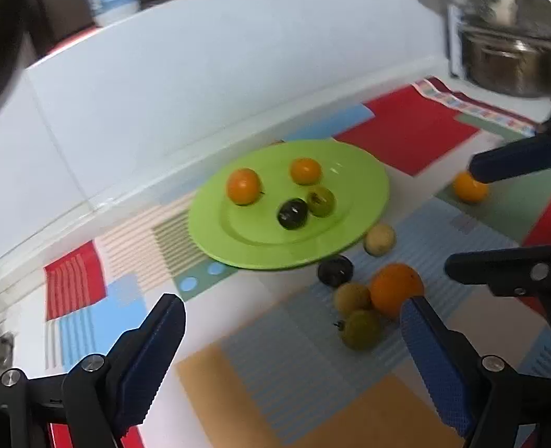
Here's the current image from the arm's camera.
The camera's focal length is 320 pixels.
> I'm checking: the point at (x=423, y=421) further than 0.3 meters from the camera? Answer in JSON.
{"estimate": false}
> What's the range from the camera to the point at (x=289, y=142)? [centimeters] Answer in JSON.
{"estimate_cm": 42.3}
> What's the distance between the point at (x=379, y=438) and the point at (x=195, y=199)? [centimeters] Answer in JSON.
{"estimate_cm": 30.8}
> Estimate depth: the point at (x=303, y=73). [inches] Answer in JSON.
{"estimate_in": 16.9}
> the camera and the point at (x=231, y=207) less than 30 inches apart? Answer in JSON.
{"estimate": true}
